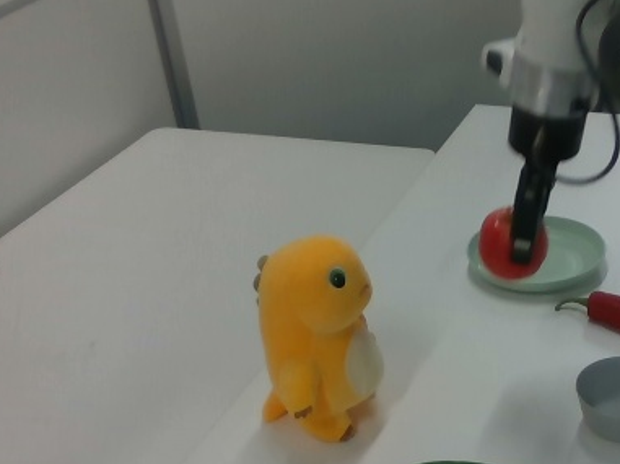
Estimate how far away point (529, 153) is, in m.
0.986
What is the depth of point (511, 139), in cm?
99.8
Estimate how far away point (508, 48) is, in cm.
96.8
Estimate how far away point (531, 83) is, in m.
0.934
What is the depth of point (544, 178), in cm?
99.9
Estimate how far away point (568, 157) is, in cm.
99.1
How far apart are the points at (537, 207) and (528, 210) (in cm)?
1.2
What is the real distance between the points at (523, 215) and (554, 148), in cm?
7.2
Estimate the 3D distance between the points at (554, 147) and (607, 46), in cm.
16.1
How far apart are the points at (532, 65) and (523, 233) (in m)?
0.172
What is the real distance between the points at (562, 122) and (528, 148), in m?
0.042
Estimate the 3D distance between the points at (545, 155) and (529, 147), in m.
0.018
